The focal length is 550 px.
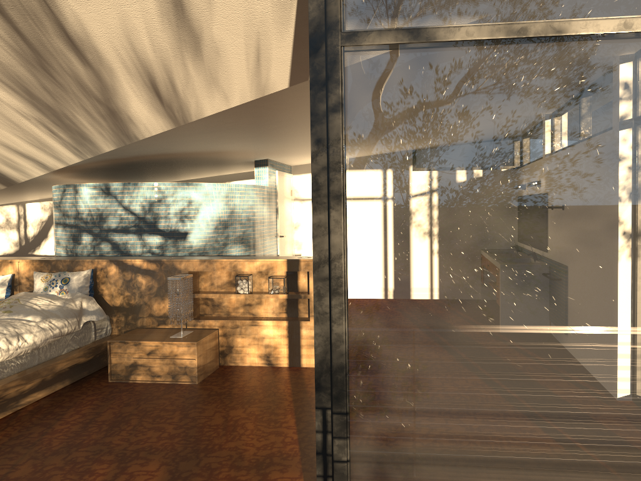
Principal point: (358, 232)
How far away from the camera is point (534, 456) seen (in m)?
1.91

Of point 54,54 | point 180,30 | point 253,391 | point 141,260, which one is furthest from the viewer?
point 141,260

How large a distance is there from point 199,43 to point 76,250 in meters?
4.02

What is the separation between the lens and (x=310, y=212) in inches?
344

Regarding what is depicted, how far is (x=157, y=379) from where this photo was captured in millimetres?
4581

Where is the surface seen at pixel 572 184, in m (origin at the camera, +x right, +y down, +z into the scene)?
(0.72, -0.16, 1.86)

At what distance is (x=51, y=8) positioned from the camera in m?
2.69

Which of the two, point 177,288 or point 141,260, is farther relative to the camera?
point 141,260

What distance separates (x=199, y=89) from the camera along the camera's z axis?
3.74m

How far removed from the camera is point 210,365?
4795mm

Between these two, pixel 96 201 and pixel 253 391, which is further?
pixel 96 201

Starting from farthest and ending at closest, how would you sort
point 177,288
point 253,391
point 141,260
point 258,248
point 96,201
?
point 258,248, point 96,201, point 141,260, point 177,288, point 253,391

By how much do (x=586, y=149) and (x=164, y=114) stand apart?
3.36m

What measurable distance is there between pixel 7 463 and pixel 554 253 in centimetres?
320

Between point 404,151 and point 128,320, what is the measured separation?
412 centimetres

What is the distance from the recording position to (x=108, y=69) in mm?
3419

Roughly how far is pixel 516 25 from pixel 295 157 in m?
6.01

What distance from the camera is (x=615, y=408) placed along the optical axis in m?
1.87

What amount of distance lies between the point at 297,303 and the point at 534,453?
3.49 metres

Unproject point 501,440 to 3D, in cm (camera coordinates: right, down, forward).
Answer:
(49, 72, 192)

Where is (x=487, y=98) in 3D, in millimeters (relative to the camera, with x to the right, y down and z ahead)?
(435, -453, 1877)

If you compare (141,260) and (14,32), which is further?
(141,260)

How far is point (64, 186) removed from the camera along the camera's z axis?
6.21 m
